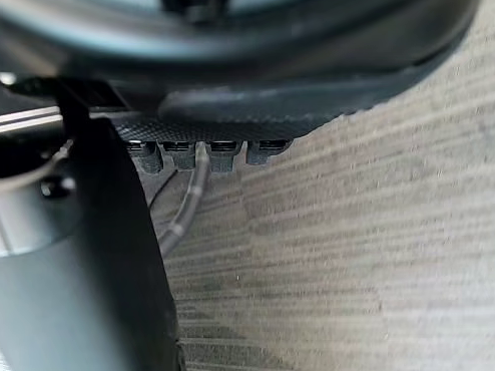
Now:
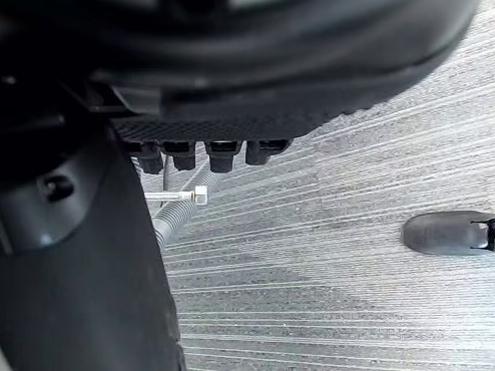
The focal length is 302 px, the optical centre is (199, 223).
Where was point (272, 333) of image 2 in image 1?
out of view
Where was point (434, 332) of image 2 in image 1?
out of view
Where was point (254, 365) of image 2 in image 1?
out of view
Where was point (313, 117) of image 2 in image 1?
on the gripper
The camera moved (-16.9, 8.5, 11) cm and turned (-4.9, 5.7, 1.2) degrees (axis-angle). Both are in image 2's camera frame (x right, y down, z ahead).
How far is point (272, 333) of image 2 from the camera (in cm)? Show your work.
In image 1: out of view, so can't triangulate
Depth by eye ≈ 64.2 cm
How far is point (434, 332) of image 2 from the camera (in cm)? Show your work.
In image 1: out of view, so can't triangulate
Depth by eye ≈ 50.0 cm
